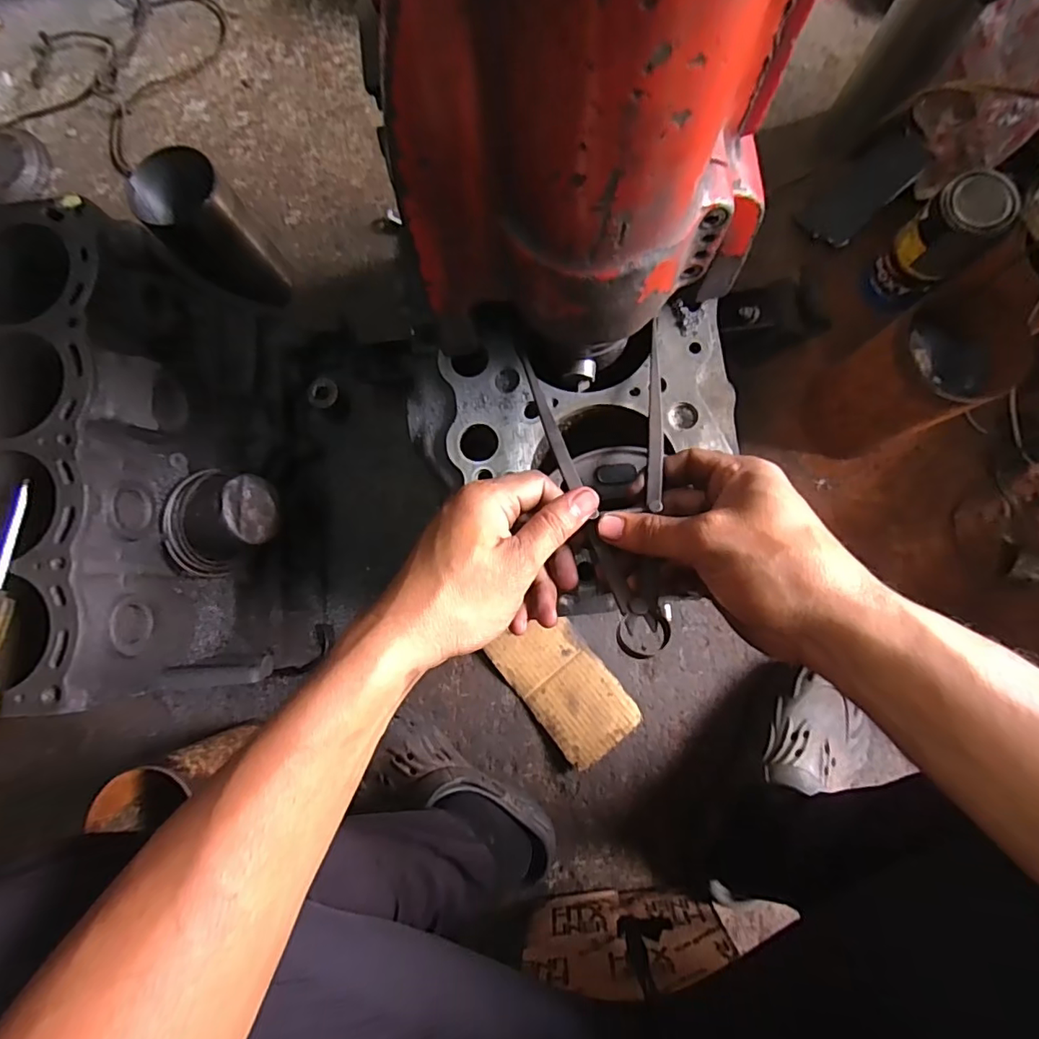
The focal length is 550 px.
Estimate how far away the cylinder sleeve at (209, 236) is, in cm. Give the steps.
Edge pixels: (156, 150), (275, 306)
Actual span: about 22.8 cm
Span in the image = sqrt((275 - 156)^2 + (306 - 150)^2) = 196 px
Depth = focal length * actual span / span in the image = 550 * 22.8 / 196 = 64.0 cm
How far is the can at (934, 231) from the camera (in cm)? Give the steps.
Edge pixels: (867, 298), (1011, 179)
Actual span: about 20.0 cm
Span in the image = sqrt((1011 - 867)^2 + (298 - 179)^2) = 187 px
Depth = focal length * actual span / span in the image = 550 * 20.0 / 187 = 58.8 cm
